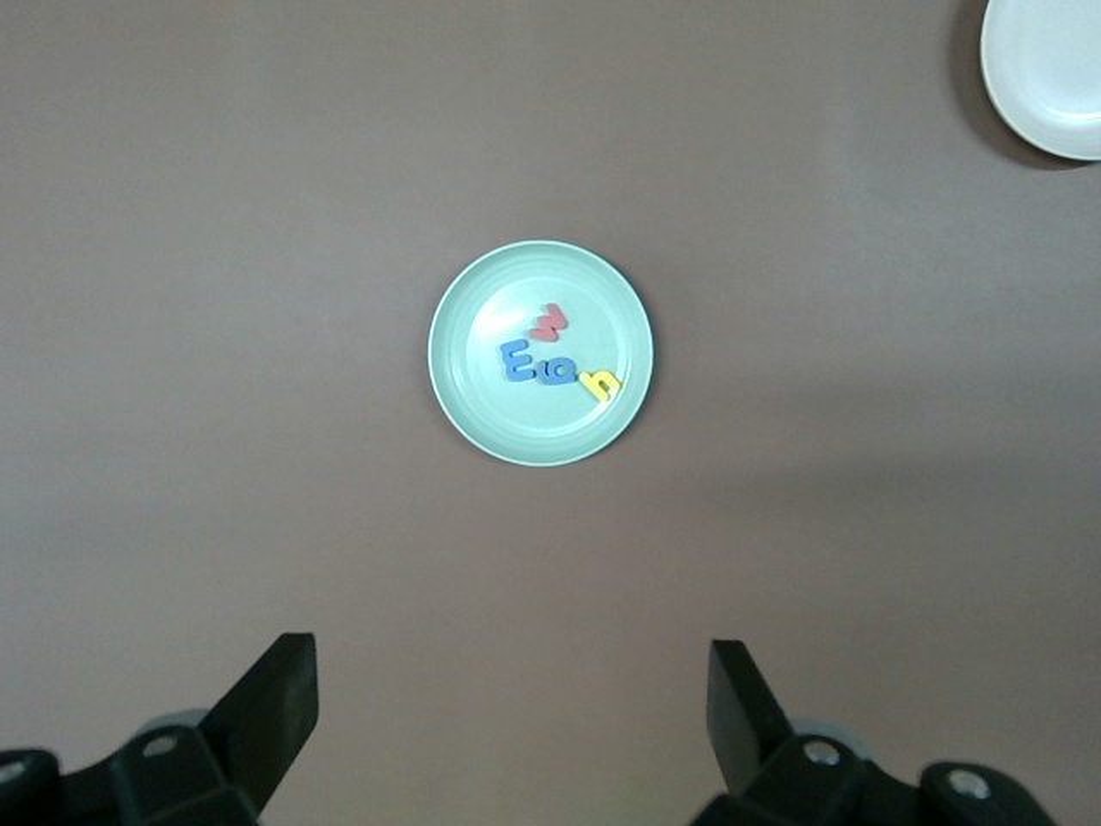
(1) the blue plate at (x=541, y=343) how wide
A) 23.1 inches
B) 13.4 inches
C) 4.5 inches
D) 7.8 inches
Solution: D
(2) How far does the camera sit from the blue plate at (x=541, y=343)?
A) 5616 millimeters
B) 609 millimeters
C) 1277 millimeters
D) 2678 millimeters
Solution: B
